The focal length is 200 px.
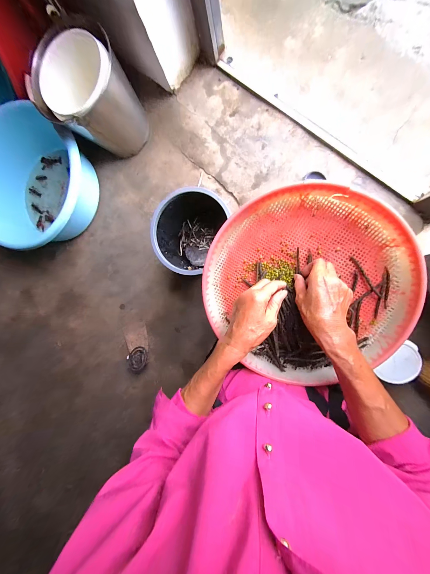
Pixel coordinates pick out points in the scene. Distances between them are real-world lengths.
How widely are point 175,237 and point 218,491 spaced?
70.5 centimetres

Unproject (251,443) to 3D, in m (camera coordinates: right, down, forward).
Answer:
(0.041, 0.174, 0.225)

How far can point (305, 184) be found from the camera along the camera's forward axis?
0.33 metres

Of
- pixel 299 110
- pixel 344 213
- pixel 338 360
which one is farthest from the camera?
pixel 299 110

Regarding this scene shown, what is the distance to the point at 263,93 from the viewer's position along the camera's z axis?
0.76 meters

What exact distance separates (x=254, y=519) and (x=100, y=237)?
1.07 m

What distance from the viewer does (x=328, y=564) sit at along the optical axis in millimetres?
146

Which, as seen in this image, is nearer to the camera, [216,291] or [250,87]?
[216,291]

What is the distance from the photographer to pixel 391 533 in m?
0.17

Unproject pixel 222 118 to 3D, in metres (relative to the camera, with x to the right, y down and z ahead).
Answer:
(0.029, -0.669, 0.808)

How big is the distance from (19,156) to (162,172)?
706 millimetres

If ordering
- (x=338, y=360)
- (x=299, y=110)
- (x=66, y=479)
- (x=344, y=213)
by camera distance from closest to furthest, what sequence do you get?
(x=338, y=360) < (x=344, y=213) < (x=299, y=110) < (x=66, y=479)

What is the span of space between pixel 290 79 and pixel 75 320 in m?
1.42

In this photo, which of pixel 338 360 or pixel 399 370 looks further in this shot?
pixel 399 370

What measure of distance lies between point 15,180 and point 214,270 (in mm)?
1185

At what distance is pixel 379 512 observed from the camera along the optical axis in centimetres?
17.6

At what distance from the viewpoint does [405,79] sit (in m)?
0.71

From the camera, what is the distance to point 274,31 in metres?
0.80

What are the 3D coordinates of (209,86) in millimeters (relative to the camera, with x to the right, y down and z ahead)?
(-21, -793, 800)

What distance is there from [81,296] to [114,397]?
544 mm

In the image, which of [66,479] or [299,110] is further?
[66,479]

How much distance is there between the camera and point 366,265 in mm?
358

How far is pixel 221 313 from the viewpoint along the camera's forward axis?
42.8 centimetres
